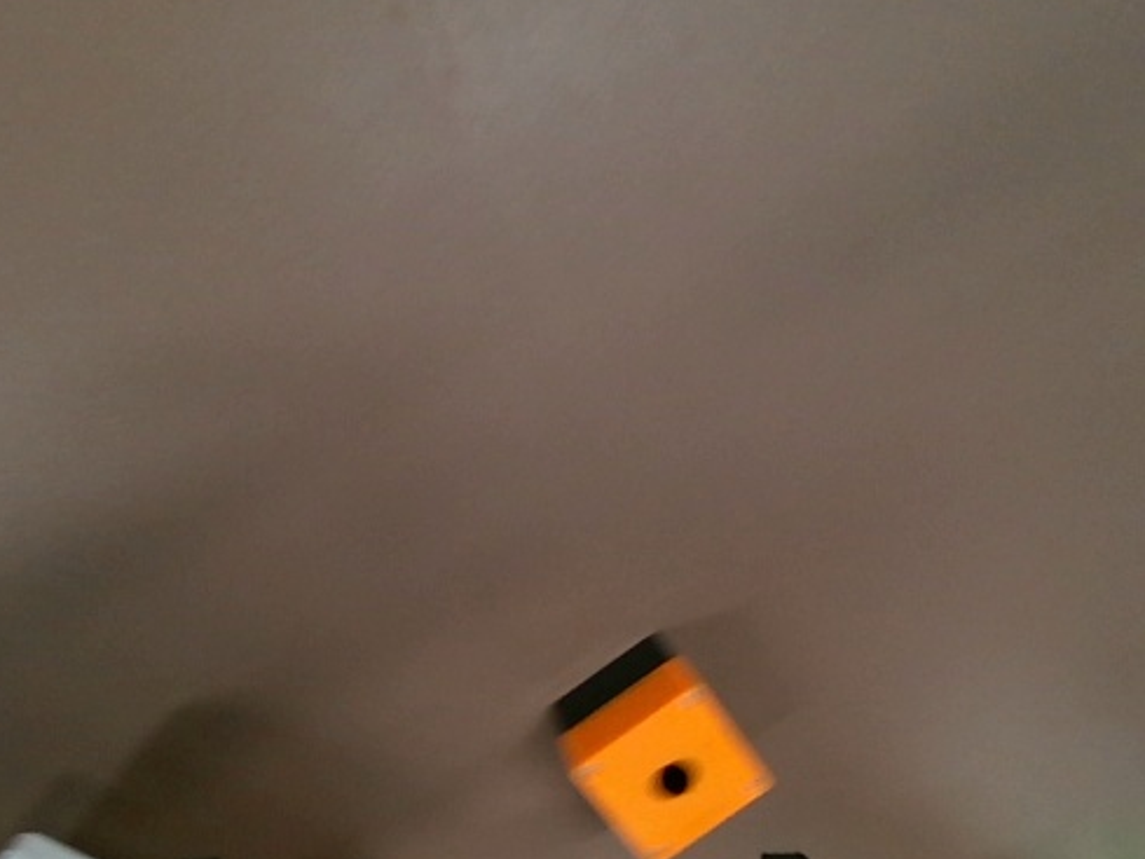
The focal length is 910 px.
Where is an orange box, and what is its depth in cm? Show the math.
Location: (654, 752)
Edge pixels: (598, 675), (708, 829)
Size in the image = sqrt((708 - 598)**2 + (829 - 675)**2) = 189 px
Actual size ~ 9.5 cm
Depth = focal length * actual size / size in the image = 910 * 9.5 / 189 = 45.7 cm
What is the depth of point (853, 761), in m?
0.54
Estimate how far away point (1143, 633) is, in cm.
55.2
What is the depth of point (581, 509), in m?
0.45
